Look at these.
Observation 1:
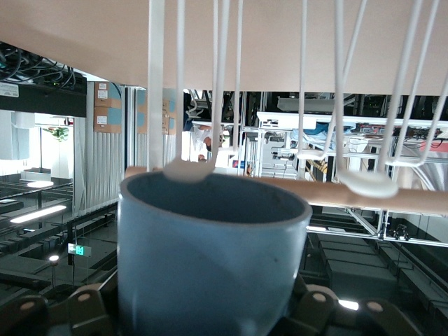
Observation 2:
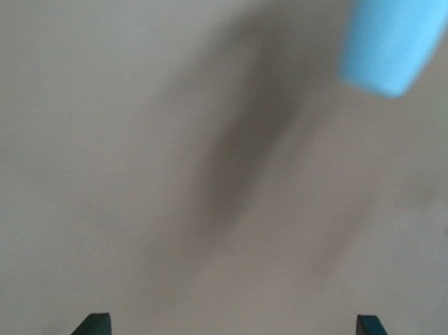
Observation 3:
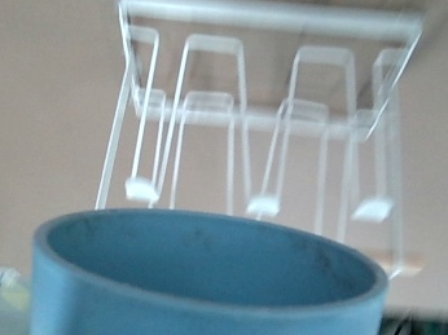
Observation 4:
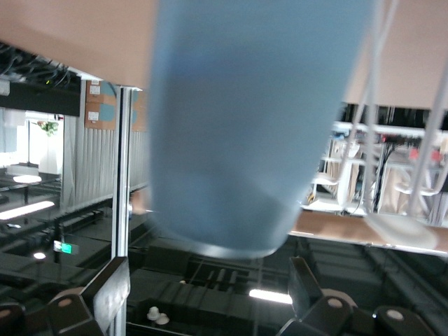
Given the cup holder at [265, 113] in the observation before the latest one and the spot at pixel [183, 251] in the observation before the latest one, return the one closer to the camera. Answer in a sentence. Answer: It's the spot at pixel [183, 251] in the observation before the latest one.
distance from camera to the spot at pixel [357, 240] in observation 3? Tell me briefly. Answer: Maybe 28.6 inches.
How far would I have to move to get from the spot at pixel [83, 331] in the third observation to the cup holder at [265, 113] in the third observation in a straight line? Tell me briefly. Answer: 16.7 inches
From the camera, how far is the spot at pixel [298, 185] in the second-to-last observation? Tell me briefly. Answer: 24.0 inches or so.
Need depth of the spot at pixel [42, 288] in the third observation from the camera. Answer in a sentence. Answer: It's roughly 3.6 inches from the lens.
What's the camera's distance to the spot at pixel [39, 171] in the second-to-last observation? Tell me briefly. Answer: Estimated at 25.2 inches.
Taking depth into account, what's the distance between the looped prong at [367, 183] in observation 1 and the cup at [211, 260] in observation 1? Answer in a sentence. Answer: I'd say 2.8 inches.
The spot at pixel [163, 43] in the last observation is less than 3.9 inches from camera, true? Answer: no
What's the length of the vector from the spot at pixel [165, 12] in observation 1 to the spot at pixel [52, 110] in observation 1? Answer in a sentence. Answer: It comes to 22.4 inches.
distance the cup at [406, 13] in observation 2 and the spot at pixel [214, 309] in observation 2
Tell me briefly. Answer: About 17.8 inches apart.
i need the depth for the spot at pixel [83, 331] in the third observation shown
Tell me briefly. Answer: Looks like 3.3 inches.
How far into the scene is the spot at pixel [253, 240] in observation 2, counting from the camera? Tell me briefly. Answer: 24.3 inches, roughly.
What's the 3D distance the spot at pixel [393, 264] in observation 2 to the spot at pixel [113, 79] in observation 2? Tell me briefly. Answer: About 21.5 inches, straight-line.
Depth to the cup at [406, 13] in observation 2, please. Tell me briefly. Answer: Roughly 14.1 inches.
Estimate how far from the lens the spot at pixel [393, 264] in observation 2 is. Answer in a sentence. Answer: It's roughly 27.8 inches from the lens.
